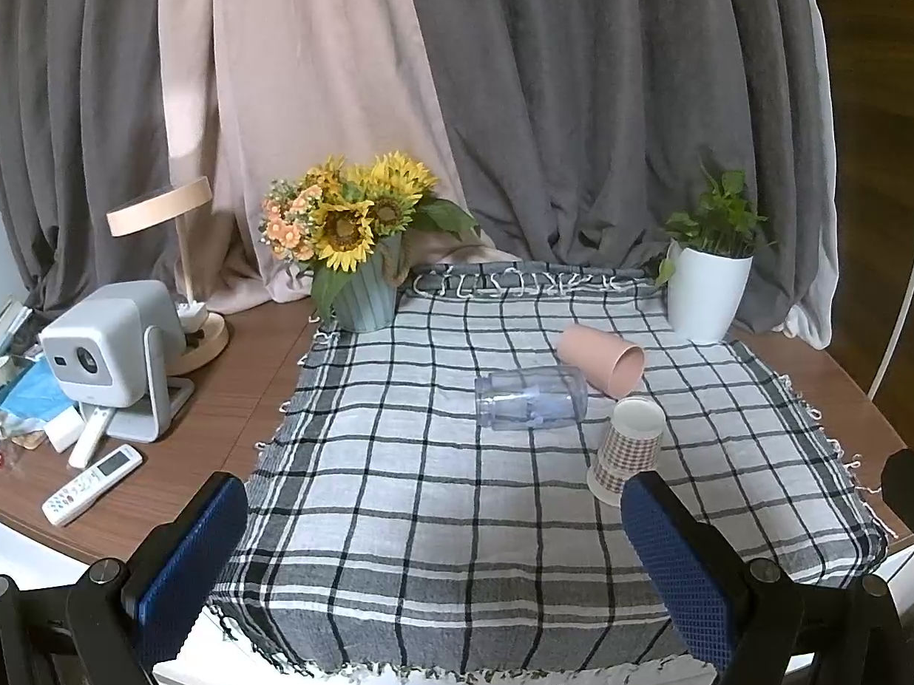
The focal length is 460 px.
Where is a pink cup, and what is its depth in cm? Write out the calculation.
Pixel: (609, 360)
Edge pixels: (587, 381), (615, 333)
Size in the image = √((615 − 587)² + (381 − 333)²) = 56 px
Physical size ≈ 6.9 cm
Distance = focal length × physical size ÷ size in the image = 460 × 6.9 ÷ 56 = 56.7 cm
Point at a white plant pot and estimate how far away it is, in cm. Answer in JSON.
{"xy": [708, 287], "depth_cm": 58.3}
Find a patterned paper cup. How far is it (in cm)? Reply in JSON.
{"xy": [630, 446], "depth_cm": 37.1}
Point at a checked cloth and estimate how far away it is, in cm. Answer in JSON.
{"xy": [408, 536], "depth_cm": 39.3}
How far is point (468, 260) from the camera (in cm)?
83.0
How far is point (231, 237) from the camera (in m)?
0.83
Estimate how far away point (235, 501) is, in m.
0.10
